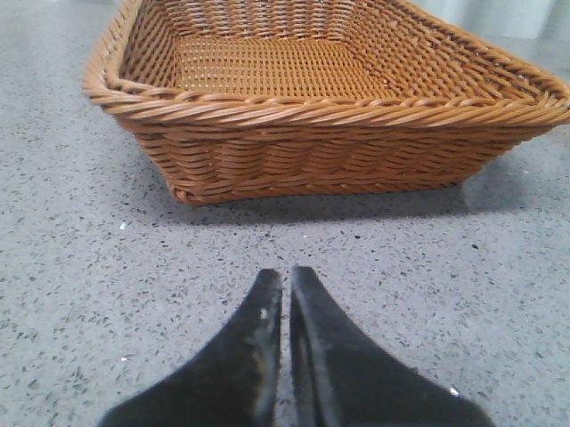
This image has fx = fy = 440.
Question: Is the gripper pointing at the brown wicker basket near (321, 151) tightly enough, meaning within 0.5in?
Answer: no

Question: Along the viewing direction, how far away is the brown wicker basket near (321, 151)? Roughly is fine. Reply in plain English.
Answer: 8in or so.

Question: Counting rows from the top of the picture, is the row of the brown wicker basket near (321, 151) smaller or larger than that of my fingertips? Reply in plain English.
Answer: The row number is smaller for the brown wicker basket near (321, 151).

